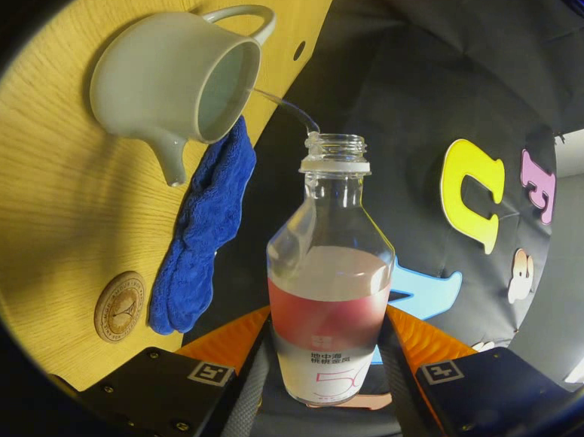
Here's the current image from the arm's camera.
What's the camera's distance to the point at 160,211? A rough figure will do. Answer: Roughly 0.22 m from the viewpoint.
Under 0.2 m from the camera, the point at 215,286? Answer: Nope.
